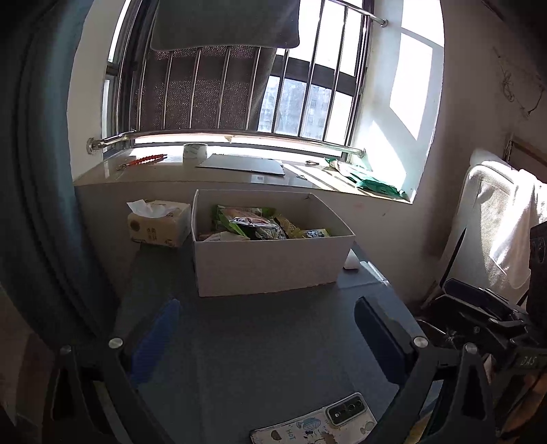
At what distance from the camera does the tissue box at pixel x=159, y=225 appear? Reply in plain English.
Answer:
Roughly 409 millimeters from the viewpoint.
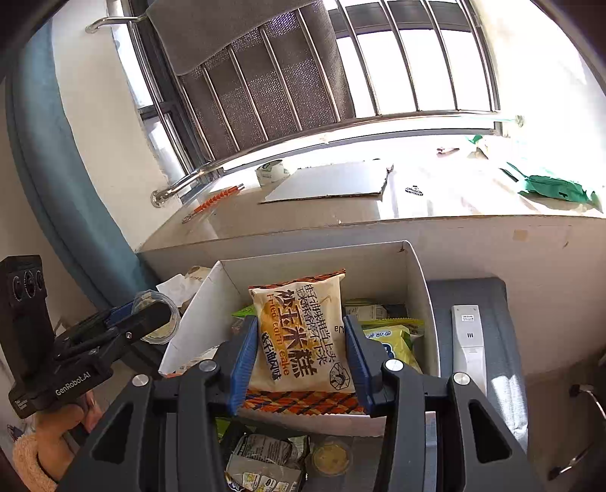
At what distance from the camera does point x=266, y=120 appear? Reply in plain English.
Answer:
Roughly 678 millimeters from the viewpoint.
